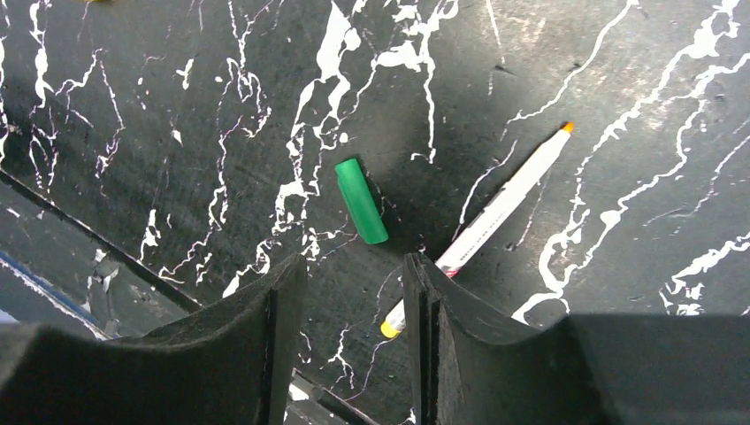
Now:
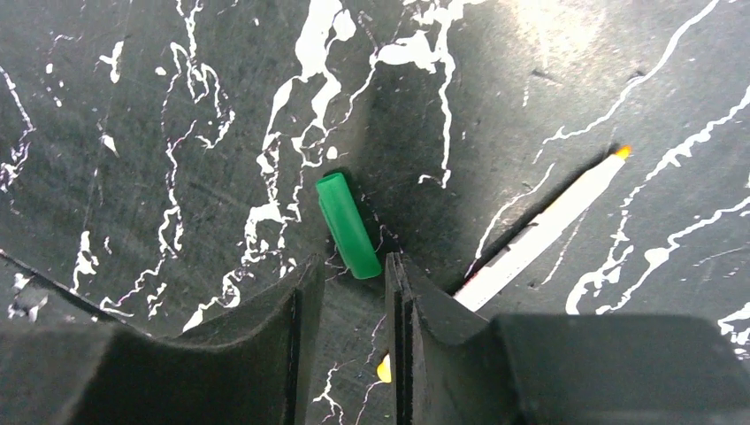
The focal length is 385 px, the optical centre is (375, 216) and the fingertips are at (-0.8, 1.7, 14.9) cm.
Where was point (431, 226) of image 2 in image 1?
[422, 196]
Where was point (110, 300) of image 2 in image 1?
[167, 269]
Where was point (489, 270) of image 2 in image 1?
[469, 232]
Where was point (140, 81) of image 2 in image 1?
[203, 88]
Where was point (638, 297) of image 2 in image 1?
[599, 255]
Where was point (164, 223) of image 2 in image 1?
[213, 200]
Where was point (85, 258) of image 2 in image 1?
[150, 233]
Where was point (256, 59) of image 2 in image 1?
[287, 67]
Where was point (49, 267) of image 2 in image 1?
[123, 241]
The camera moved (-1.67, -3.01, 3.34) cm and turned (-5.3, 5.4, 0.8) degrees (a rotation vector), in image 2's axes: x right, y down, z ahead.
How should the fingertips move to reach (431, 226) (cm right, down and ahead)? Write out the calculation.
In image 1: (422, 196)
Lens distortion: small
With the camera's turn undone = (422, 196) rotated by (5.3, -5.4, -0.8) degrees = (385, 160)
Parallax in y = 160 − 226 = -66 px
Pixels from centre = 160 − 216 = -56 px
Depth = (focal length × move down − pixels from centre × move ahead) ÷ parallax = (385 × (-3.01) − (-56) × 3.34) ÷ (-66) = (-1158.85 − (-187.04)) ÷ (-66) = -971.81 ÷ (-66) = 14.7 cm
Right of the camera = (x − centre x) × depth ÷ focal length = (431 − 375) × 14.7 ÷ 385 = 2.1 cm
Down from the camera = (y − centre y) × depth ÷ focal length = (226 − 216) × 14.7 ÷ 385 = 0.4 cm
Offset = (right, down, depth) − fingertips = (2.1, 0.4, 14.7) − (-0.8, 1.7, 14.9) = (2.9, -1.3, -0.2) cm
Between the fingers? maybe
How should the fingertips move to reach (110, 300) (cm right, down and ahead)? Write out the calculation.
In image 1: (167, 269)
Lens distortion: small
With the camera's turn undone = (167, 269) rotated by (5.3, -5.4, -0.8) degrees = (120, 238)
Parallax in y = 238 − 300 = -62 px
Pixels from centre = 238 − 216 = 22 px
Depth = (focal length × move down − pixels from centre × move ahead) ÷ parallax = (385 × (-3.01) − 22 × 3.34) ÷ (-62) = (-1158.85 − 73.48) ÷ (-62) = -1232.33 ÷ (-62) = 19.9 cm
Right of the camera ≈ -13.9 cm
Down from the camera ≈ 4.4 cm
Offset = (right, down, depth) − fingertips = (-13.9, 4.4, 19.9) − (-0.8, 1.7, 14.9) = (-13.1, 2.7, 5.0) cm
Between the fingers? no
